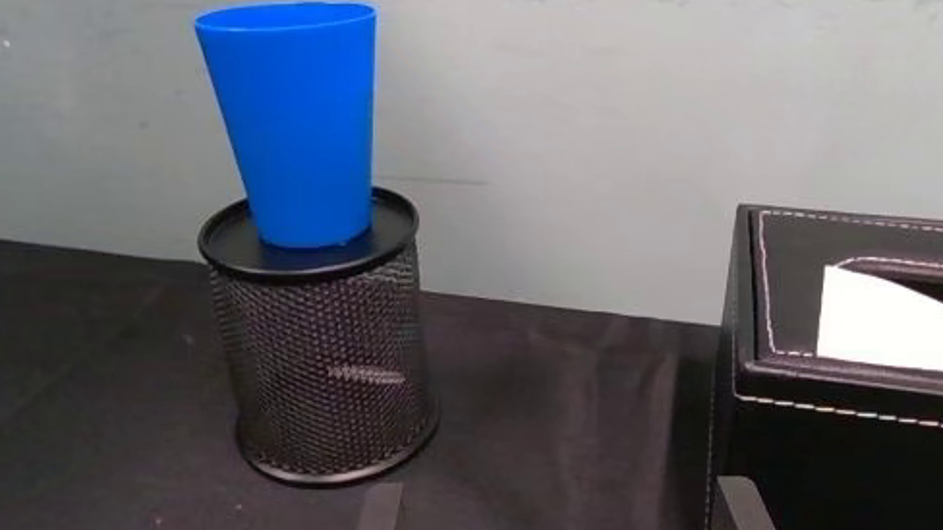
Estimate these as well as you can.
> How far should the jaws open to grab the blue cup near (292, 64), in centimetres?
~5.0cm
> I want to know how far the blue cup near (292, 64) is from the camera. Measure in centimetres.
~24.6cm
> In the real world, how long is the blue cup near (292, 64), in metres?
~0.095m
